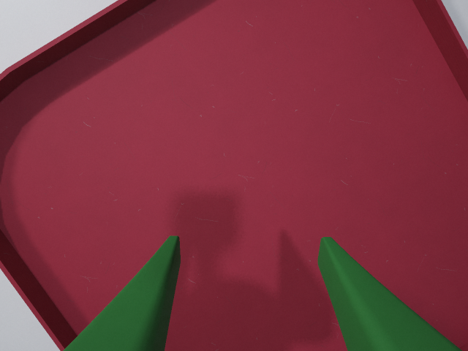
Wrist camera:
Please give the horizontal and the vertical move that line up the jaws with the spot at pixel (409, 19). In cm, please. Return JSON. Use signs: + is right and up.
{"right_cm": 11.1, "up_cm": 8.0}
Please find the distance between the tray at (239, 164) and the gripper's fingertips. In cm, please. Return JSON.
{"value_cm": 9.6}
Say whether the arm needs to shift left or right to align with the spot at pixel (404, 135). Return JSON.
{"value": "right"}
